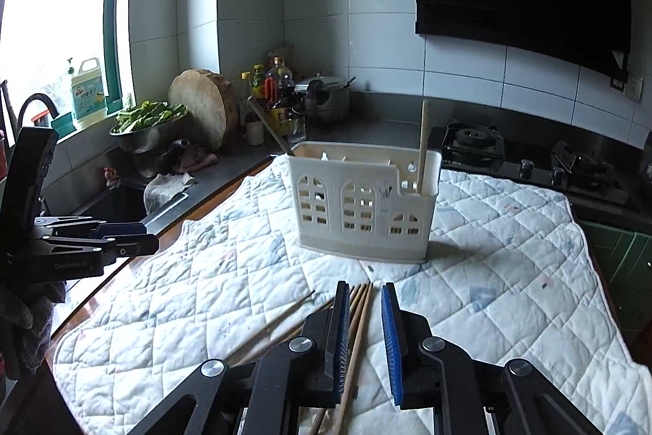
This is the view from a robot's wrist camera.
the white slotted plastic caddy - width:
182 mm.
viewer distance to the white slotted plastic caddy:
351 mm.
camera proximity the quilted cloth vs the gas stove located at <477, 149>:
The quilted cloth.
